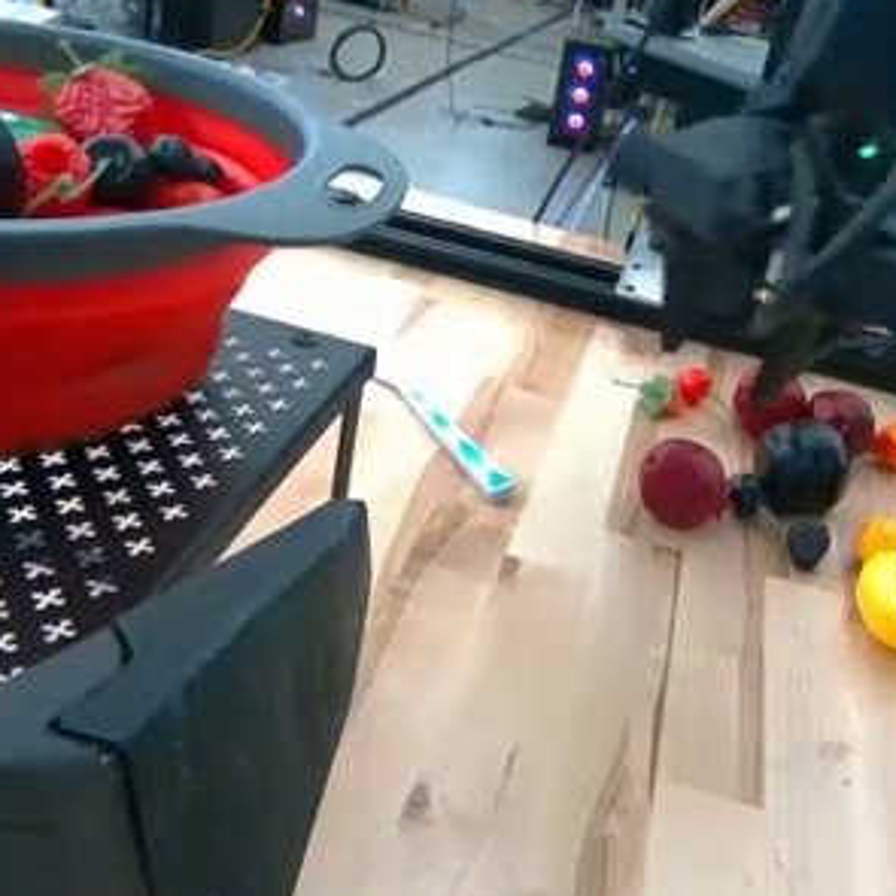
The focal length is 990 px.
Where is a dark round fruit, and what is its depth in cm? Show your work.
Location: (800, 454)
Endpoints: (760, 467), (845, 467)
Size in pixels = 845 - 760 = 85 px
Real size ~ 4.0 cm
Distance = focal length * real size / size in pixels = 990 * 4.0 / 85 = 46.6 cm
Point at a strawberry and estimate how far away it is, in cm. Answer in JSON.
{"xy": [56, 168], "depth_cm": 25.5}
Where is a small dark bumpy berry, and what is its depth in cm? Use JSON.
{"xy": [806, 548], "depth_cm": 43.1}
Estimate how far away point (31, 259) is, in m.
0.19
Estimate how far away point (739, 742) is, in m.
0.34
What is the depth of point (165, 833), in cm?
6.3
